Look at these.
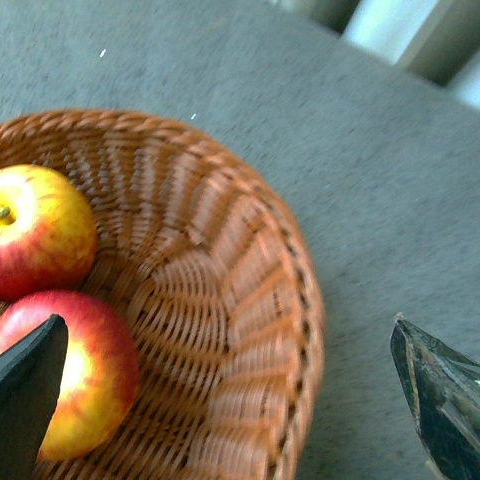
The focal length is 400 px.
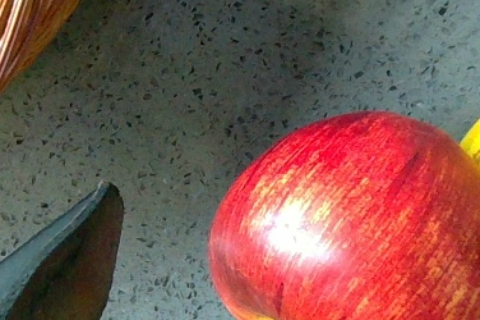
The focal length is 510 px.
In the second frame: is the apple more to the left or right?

right

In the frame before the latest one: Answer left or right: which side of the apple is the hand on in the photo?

right

